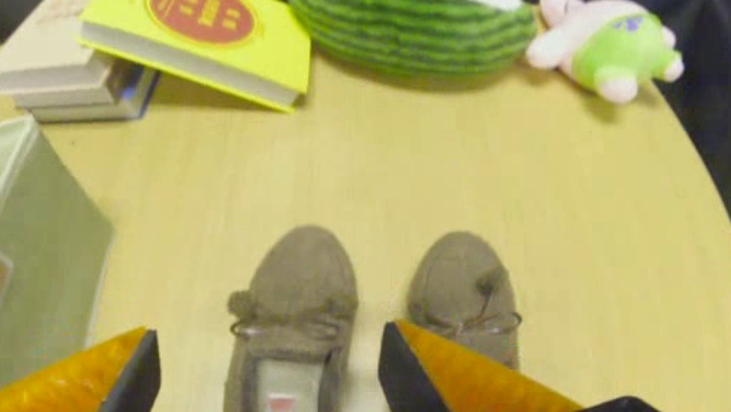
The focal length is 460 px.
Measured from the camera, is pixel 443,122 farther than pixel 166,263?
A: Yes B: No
A
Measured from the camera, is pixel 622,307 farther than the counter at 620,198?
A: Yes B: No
B
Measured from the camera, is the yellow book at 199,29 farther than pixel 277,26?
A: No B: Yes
A
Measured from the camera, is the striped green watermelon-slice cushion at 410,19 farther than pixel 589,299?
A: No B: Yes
B
